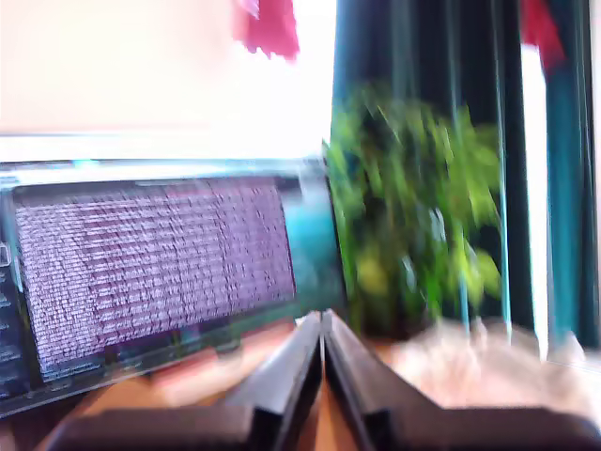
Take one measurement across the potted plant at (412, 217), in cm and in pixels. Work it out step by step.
Actual span: about 43.6 cm
Edges: (412, 102), (412, 321)
Span in the image = 321 - 102 = 219 px
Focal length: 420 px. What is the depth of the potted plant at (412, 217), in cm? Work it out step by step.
Distance from the camera = focal length * actual span / span in the image = 420 * 43.6 / 219 = 83.6 cm
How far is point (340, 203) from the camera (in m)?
0.815
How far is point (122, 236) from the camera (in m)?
0.536
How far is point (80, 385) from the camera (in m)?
0.500
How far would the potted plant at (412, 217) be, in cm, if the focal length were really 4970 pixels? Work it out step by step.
Distance from the camera = focal length * actual span / span in the image = 4970 * 43.6 / 219 = 989.5 cm
